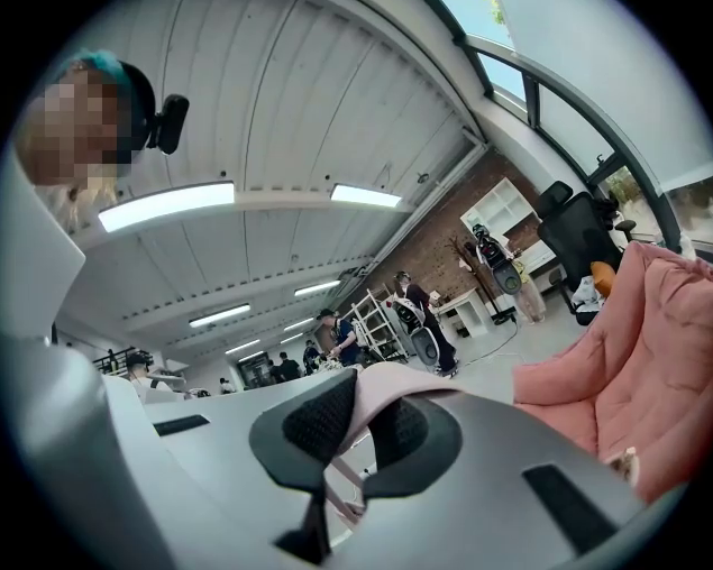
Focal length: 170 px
1. Camera-to-surface at column 264, row 204 range?
5.7 feet
2. For this image, is the surface at column 349, row 272 less than 10 feet away from the camera?
no
3. Compared with the surface at column 224, row 246, is the surface at column 212, row 351 closer to the camera?
no
4. distance camera the surface at column 275, row 352
19.1 feet
